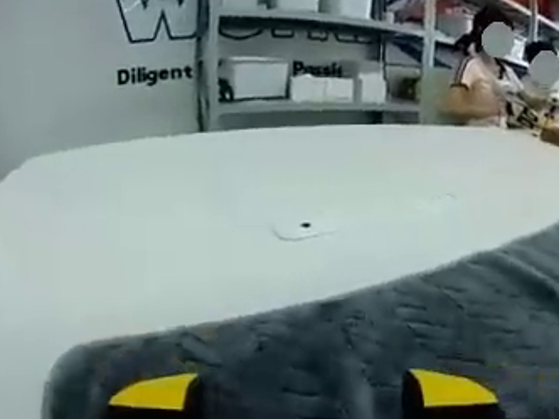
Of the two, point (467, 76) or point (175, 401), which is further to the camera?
point (467, 76)

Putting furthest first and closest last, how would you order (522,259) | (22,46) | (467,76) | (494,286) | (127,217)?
(22,46)
(467,76)
(127,217)
(522,259)
(494,286)

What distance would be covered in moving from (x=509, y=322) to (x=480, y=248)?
11.9 cm

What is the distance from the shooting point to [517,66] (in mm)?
2741

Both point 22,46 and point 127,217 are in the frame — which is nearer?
point 127,217

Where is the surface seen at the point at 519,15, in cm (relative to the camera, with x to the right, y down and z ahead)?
(240.7, -201.9, 262.3)

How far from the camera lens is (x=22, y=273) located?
262 mm

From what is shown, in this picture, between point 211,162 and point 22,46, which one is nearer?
point 211,162

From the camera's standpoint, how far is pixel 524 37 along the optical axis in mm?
2710

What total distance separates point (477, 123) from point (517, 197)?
1131 mm

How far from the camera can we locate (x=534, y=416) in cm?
12.7

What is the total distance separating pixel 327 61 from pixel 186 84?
1.117m

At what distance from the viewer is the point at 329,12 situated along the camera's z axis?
1979mm

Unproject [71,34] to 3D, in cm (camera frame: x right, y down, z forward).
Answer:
(-142.3, -118.9, 190.2)

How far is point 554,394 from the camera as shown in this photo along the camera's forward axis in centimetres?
13.6

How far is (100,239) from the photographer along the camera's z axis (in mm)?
328

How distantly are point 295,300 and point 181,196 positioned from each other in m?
0.254

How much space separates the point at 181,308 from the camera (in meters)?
0.233

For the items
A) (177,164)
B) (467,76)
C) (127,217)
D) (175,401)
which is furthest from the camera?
(467,76)

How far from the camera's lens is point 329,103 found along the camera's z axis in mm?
2234

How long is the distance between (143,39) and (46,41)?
714mm

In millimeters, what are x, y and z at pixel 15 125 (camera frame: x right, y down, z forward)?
(-1836, -594, 1924)

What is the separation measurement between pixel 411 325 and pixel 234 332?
0.112 m
